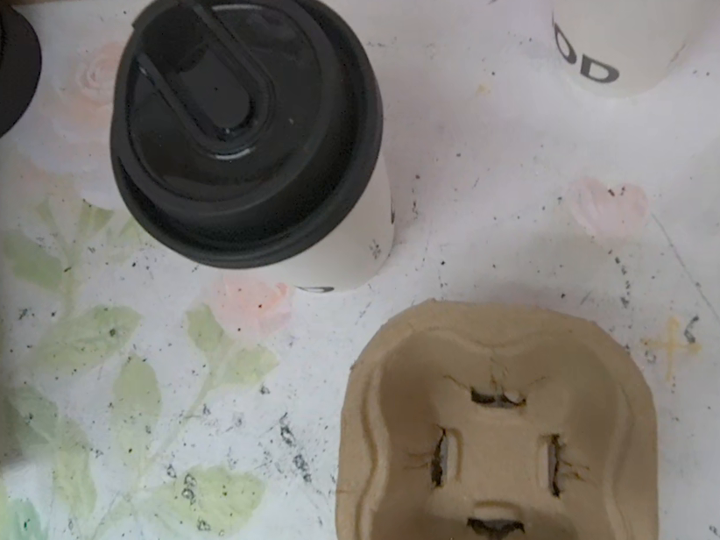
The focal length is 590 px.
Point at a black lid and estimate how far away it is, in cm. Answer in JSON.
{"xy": [250, 95], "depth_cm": 17.5}
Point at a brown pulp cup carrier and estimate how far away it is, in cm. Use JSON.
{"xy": [494, 500], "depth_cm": 23.2}
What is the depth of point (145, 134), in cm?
17.9
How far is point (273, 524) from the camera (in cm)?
26.6
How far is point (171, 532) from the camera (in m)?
0.271
